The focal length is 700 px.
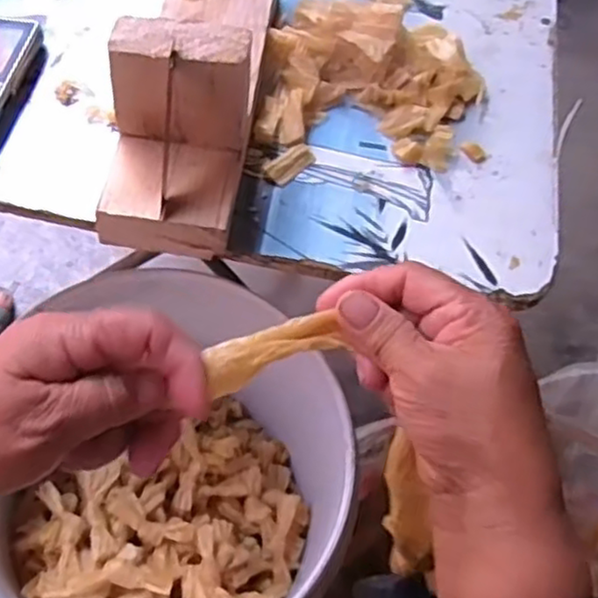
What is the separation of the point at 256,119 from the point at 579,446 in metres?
0.489

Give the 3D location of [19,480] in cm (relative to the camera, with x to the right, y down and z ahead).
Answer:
(-10.4, 6.8, 24.9)

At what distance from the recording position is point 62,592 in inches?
21.31

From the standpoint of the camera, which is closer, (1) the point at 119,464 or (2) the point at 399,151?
(2) the point at 399,151

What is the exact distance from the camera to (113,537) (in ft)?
1.912

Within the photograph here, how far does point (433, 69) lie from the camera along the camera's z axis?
0.521m

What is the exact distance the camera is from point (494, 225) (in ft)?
1.573

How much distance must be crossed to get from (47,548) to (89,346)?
1.258 feet

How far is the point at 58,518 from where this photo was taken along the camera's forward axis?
57.8cm

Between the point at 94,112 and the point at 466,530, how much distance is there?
0.378 m

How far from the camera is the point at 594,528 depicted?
72.3 centimetres

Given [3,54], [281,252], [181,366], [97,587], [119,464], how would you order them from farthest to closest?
[119,464]
[97,587]
[3,54]
[281,252]
[181,366]

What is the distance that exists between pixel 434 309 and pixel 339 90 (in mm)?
252

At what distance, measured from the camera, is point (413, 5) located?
0.582m

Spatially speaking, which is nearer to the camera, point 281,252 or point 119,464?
point 281,252

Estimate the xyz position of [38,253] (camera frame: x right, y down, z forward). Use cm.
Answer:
(-39.5, -6.8, 100.7)

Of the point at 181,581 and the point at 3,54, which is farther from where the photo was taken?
the point at 181,581

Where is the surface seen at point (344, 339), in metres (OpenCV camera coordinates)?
(0.020, 0.019, 0.328)

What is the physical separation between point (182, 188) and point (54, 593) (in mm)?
347

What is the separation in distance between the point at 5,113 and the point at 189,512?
382 mm

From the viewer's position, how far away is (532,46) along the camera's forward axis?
56.7 centimetres

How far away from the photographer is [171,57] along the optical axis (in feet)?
1.255

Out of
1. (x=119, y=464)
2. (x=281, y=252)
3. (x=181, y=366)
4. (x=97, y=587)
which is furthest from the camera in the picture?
(x=119, y=464)
